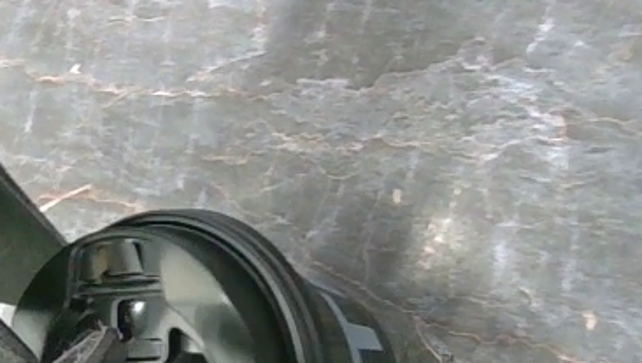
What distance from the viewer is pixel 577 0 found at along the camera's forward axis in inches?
9.72

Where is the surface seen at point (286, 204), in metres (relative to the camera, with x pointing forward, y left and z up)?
(0.279, 0.013, -0.009)

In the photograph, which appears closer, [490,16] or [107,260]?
[107,260]

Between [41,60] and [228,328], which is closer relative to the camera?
[228,328]

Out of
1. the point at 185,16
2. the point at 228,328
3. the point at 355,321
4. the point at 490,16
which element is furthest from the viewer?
the point at 185,16

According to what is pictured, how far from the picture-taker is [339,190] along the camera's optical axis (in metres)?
0.270

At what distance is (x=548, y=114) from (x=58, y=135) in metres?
0.212

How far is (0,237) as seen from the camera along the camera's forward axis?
20.1 centimetres

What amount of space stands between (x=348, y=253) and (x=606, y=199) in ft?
0.276

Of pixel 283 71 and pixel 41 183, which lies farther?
pixel 41 183

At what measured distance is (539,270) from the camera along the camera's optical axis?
0.234m

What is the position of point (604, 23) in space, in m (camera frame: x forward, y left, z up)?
(0.242, -0.085, 0.047)

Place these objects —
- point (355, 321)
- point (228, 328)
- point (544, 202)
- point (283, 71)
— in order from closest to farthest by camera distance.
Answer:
point (228, 328) → point (355, 321) → point (544, 202) → point (283, 71)

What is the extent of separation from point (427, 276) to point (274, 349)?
101mm

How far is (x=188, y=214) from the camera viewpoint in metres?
0.183

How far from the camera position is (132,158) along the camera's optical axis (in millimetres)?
317

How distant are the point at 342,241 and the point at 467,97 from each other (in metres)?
0.063

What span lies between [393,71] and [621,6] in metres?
0.073

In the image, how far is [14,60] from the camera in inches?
14.28

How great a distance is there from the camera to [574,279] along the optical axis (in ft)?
0.751

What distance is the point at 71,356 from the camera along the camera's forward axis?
0.398ft

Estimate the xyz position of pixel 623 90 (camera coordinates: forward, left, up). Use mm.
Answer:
(235, -89, 26)

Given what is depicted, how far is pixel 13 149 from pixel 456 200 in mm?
216
